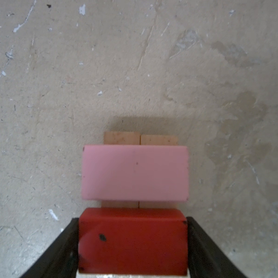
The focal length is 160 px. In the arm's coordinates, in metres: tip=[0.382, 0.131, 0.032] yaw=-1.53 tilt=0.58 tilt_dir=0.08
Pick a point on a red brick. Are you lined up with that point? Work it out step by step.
Red brick: pixel (132, 240)
Going straight down, the gripper lands at: (129, 227)
Gap right in the picture ≈ 0.002 m
Gap up in the picture ≈ -0.001 m
Picture right, in the arm's axes = (cos(yaw), sin(yaw)) = (cos(-1.53), sin(-1.53)) = (0.041, -0.999)
Picture up, in the arm's axes = (-sin(yaw), cos(yaw)) = (0.999, 0.041)
Move = gap right · picture right + gap up · picture up = 0.002 · (0.041, -0.999) + (-0.001) · (0.999, 0.041) = (-0.001, -0.002) m
Target = tip + move = (0.382, 0.131) + (-0.001, -0.002) = (0.381, 0.129) m
Distance to move = √((-0.001)² + (-0.002)²) = 0.002 m
Lined up (within 0.02 m)? 0.002 < 0.02, so yes
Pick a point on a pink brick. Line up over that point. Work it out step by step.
Pink brick: pixel (134, 172)
Going straight down, the gripper lands at: (129, 227)
Gap right in the picture ≈ 0.003 m
Gap up in the picture ≈ 0.032 m
Picture right, in the arm's axes = (cos(yaw), sin(yaw)) = (cos(-1.53), sin(-1.53)) = (0.041, -0.999)
Picture up, in the arm's axes = (-sin(yaw), cos(yaw)) = (0.999, 0.041)
Move = gap right · picture right + gap up · picture up = 0.003 · (0.041, -0.999) + 0.032 · (0.999, 0.041) = (0.032, -0.002) m
Target = tip + move = (0.382, 0.131) + (0.032, -0.002) = (0.414, 0.129) m
Distance to move = √(0.032² + (-0.002)²) = 0.032 m
Lined up already (within 0.02 m)? 0.032 ≥ 0.02, so no
